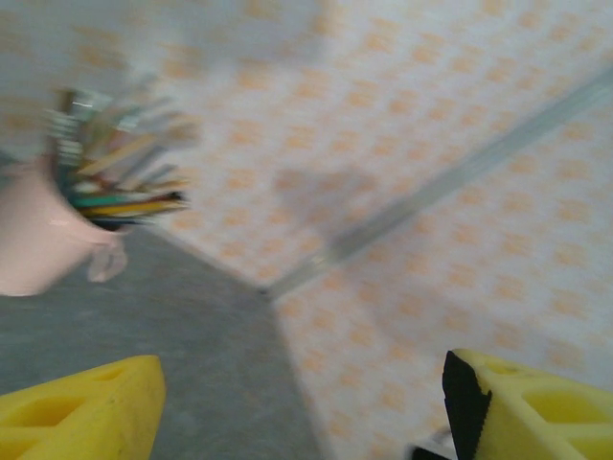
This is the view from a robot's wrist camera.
How far is it, along the gripper's heading, from the fingertips to the pink pencil mug at [38, 249]? [mm]
Around 208 mm.
For alignment with the pink pencil mug at [38, 249], what lateral step should the arm take? [mm]
229 mm to the left.
